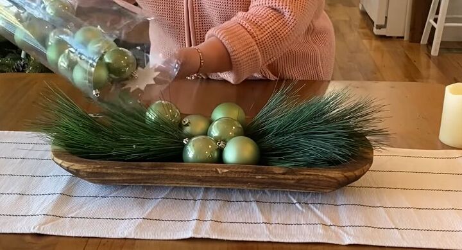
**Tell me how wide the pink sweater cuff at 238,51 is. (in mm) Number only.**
108

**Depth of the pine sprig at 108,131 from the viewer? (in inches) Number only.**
52.8

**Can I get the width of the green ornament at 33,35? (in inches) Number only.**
2.6

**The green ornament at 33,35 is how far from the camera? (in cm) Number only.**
142.1

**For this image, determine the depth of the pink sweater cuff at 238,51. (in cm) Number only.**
158.8

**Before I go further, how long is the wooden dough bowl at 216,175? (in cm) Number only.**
45.8

